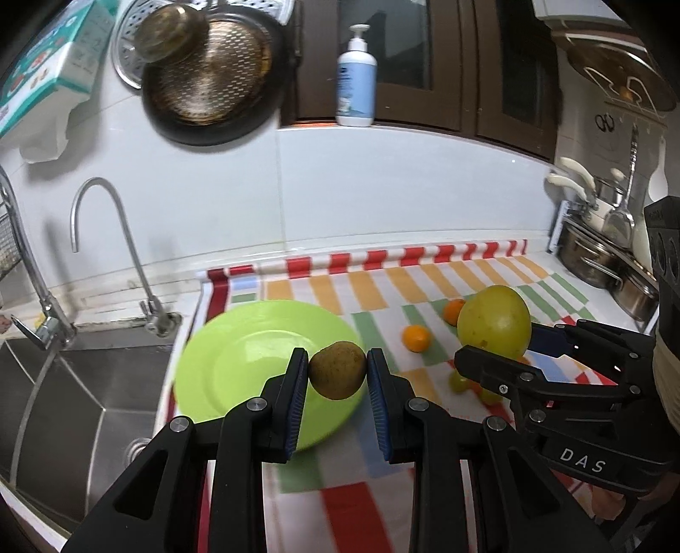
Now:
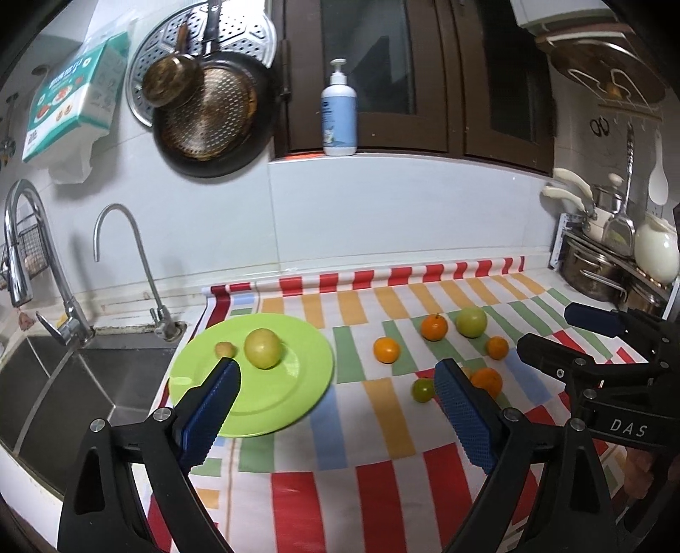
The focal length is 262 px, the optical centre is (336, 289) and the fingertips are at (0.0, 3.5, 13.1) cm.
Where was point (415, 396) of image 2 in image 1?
[452, 388]
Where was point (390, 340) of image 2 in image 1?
[419, 327]
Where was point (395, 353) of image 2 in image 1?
[425, 341]
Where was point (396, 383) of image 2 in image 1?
[431, 374]
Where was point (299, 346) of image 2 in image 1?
[320, 336]
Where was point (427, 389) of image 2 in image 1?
[464, 379]
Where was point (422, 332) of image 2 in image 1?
[444, 316]
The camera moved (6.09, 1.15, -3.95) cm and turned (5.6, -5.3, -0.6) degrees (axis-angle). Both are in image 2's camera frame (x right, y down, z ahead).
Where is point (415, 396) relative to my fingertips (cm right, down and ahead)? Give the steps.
Same point in image 1: (452, 388)
Lens distortion: too large to triangulate
Depth by eye: about 26.5 cm
Right of the camera: about 8.7 cm
Down from the camera: about 12.0 cm
Offset = (right, down, depth) - fingertips = (8.7, 12.0, 26.5) - (0.0, 3.5, 13.1) = (8.7, 8.5, 13.4) cm
Would the fingertips close on that exact spot? no
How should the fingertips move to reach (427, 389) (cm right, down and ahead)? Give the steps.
Same point in image 1: (464, 379)
Lens distortion: too large to triangulate
Depth by eye: about 26.1 cm
Right of the camera: about 10.0 cm
Down from the camera: about 11.0 cm
Offset = (right, down, depth) - fingertips = (10.0, 11.0, 26.1) - (0.0, 3.5, 13.1) = (10.0, 7.5, 13.0) cm
Would the fingertips close on that exact spot? no
